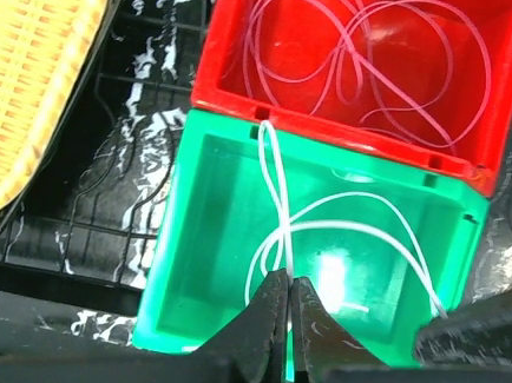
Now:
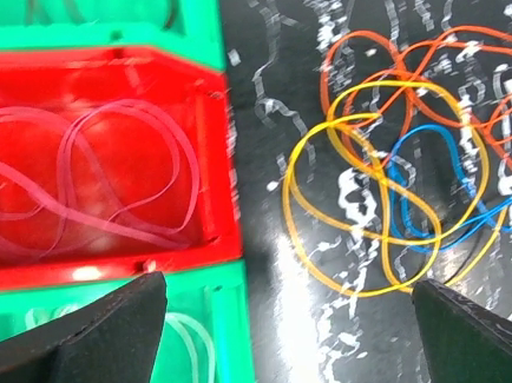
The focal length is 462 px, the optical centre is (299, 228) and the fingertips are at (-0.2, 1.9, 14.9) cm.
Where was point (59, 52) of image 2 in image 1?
out of view
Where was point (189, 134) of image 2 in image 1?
[491, 55]
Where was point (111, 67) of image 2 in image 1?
out of view
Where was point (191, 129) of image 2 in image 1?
[496, 50]
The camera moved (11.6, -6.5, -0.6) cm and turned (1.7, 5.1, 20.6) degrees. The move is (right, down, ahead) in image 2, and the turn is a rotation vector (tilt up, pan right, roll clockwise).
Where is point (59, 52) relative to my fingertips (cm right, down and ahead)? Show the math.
Same point in image 1: out of view, so can't triangulate
Depth by eye ≈ 23.3 cm
Right of the camera ≈ -12.2 cm
Down from the camera ≈ -9.0 cm
Offset = (right, down, depth) - fingertips = (-12.2, -9.0, 23.3) - (-0.2, 1.9, 14.9) = (-12.0, -10.9, 8.4) cm
Would the fingertips close on that exact spot? no
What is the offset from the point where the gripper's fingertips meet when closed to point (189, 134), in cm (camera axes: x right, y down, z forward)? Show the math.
Same point in image 1: (491, 55)
Lens distortion: small
Without the rotation = (491, 55) rotated by (-1.7, -5.1, -20.6) degrees = (376, 27)
Disparity in x = 376 - 189 = 187 px
Pixels from centre = 376 - 299 = 77 px
Depth = (focal length * move right - pixels from centre * move ahead) / disparity = (462 * 11.6 - 77 * (-0.6)) / 187 = (5359.2 - (-46.2)) / 187 = 5405.4 / 187 = 28.9 cm
Right of the camera = (x - centre x) * depth / focal length = (189 - 299) * 28.9 / 462 = -6.9 cm
Down from the camera = (y - centre y) * depth / focal length = (134 - 228) * 28.9 / 462 = -5.9 cm
Offset = (right, down, depth) - fingertips = (-6.9, -5.9, 28.9) - (-0.2, 1.9, 14.9) = (-6.7, -7.8, 14.0) cm
Would the fingertips close on that exact spot? no
